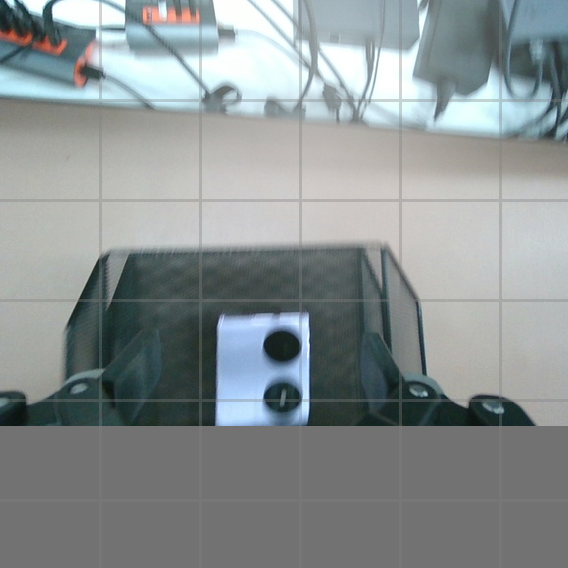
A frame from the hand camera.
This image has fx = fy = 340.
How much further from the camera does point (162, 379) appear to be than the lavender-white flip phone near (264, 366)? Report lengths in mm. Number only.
63
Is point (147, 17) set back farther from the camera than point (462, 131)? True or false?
False
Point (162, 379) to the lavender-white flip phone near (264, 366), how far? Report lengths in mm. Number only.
128
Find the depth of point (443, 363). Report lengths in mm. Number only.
392
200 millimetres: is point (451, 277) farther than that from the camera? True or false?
True
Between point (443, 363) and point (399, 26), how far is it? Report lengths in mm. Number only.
399
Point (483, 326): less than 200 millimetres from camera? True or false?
False
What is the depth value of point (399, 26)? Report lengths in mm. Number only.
406
